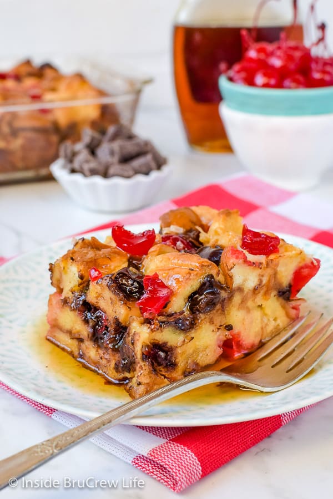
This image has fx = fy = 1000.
### How far off is the red cherry on top at 153,296 from whoever took this picture?
A: 0.381 m
B: 0.683 m
A: 0.381 m

### How far does the custard soaked bread at 173,297 lie from the point of view of this shot?
A: 0.627 m
B: 0.383 m
B: 0.383 m

### Please determine whether the white fluted bowl at 110,189 is closer to the camera than pixel 218,324.
A: No
B: Yes
A: No

### what depth is pixel 320,162 at
A: 0.410 m
B: 0.938 m
C: 0.620 m
C: 0.620 m

